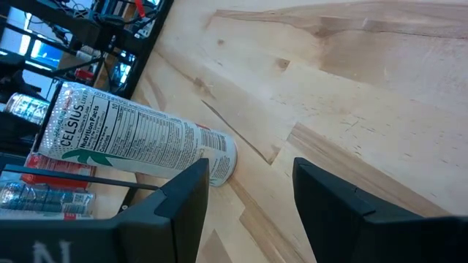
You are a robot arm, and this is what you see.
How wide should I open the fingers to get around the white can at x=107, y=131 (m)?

0.052 metres.

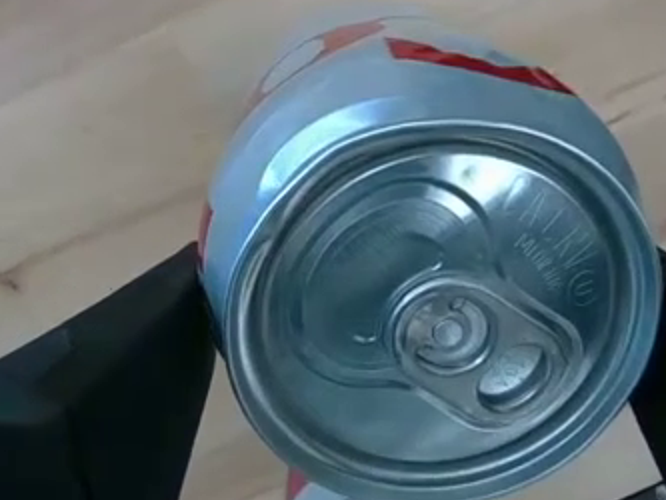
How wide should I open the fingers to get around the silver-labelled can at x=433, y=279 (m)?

0.063 metres.

